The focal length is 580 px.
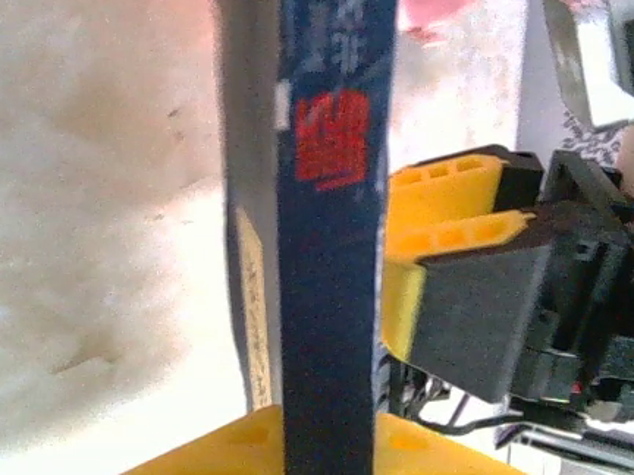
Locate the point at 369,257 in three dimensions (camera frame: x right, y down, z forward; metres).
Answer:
(0.004, 0.002, 0.048)

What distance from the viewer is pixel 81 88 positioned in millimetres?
178

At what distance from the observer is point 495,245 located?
161 millimetres

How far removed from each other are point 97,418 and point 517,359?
0.142 meters

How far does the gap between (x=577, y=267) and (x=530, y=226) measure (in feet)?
0.057

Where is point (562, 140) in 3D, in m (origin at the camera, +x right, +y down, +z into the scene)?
(0.305, -0.121, 0.707)

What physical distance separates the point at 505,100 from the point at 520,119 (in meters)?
0.155

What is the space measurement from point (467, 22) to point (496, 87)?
11.0 centimetres

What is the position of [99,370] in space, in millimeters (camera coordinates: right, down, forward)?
(-75, 45, 199)

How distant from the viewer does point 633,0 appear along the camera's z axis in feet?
0.487

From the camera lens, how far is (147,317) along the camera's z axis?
215 mm

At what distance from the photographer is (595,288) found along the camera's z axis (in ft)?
0.538

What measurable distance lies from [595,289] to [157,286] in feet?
0.489

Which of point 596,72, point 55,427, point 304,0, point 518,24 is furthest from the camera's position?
point 518,24

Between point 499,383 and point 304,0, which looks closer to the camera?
point 304,0

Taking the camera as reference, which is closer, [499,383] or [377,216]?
[377,216]

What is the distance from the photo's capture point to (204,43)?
0.721 feet

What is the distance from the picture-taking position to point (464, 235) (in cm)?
17.3

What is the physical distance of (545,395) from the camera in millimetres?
182

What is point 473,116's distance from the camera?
505 mm

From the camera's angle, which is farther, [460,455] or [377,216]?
[460,455]

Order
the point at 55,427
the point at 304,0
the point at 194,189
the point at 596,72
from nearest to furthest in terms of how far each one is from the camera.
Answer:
1. the point at 304,0
2. the point at 596,72
3. the point at 55,427
4. the point at 194,189

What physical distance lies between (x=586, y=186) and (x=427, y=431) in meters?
0.136
